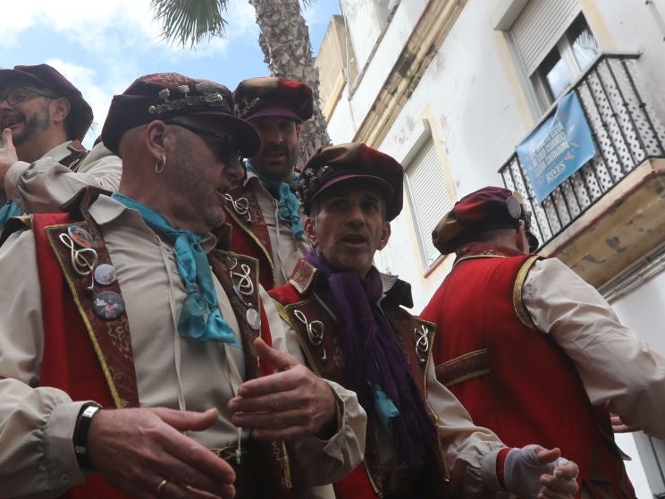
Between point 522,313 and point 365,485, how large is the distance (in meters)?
0.92

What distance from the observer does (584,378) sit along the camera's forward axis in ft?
10.1

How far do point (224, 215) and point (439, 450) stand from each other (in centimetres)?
95

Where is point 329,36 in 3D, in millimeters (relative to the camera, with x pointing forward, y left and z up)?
(18086, 128, 4628)

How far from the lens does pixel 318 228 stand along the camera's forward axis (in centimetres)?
297

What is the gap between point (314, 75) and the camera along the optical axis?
8.48m

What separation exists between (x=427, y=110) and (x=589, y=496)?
10.7 metres

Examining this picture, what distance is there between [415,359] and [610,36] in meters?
7.37

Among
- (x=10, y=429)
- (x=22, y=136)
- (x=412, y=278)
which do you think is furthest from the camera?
(x=412, y=278)

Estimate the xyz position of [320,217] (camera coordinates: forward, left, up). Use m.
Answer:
(2.98, 0.06, 0.12)

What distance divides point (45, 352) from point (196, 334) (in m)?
0.34

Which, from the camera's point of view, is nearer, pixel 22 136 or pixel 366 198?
pixel 366 198

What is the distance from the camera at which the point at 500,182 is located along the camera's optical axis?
10.9m

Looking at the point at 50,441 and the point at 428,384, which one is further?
the point at 428,384

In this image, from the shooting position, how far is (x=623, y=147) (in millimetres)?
8861

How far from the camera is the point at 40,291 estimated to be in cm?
185

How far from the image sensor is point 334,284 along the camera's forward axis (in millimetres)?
2762

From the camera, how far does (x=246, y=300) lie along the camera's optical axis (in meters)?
2.23

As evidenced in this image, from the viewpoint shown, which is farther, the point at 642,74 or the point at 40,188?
the point at 642,74

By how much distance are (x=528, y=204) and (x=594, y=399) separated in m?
7.55

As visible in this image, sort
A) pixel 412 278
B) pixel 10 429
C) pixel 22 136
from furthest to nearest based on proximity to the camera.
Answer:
pixel 412 278, pixel 22 136, pixel 10 429

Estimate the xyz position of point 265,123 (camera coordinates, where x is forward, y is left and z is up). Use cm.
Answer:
(382, 32, 58)

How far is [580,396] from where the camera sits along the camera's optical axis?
10.1 feet
